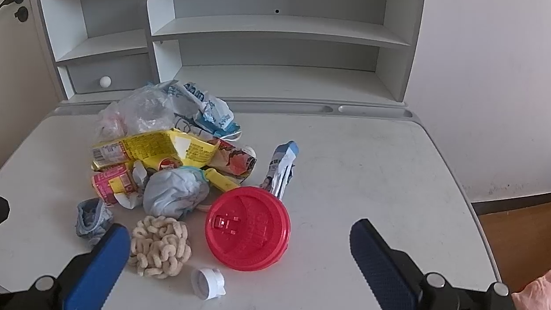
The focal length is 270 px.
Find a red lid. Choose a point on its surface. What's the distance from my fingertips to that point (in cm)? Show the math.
Where the fingertips would meet: at (243, 226), depth: about 12.9 cm
Red lid: at (247, 233), depth: about 23.7 cm
Ahead = object depth - fingertip depth = 23.7 - 12.9 = 10.8 cm
Right of the fingertips: about 0.5 cm
Down from the fingertips: about 3.8 cm
Distance = sqrt(ahead^2 + right^2 + down^2) = sqrt(10.8^2 + 0.5^2 + 3.8^2) = 11.5 cm
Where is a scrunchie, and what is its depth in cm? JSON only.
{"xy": [161, 247], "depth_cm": 22.7}
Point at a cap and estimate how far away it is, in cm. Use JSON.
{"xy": [207, 282], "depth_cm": 20.8}
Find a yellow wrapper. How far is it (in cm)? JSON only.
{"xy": [156, 149], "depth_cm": 29.1}
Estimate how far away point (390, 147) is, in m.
0.372
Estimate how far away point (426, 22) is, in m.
0.499
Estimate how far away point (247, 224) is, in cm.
24.1
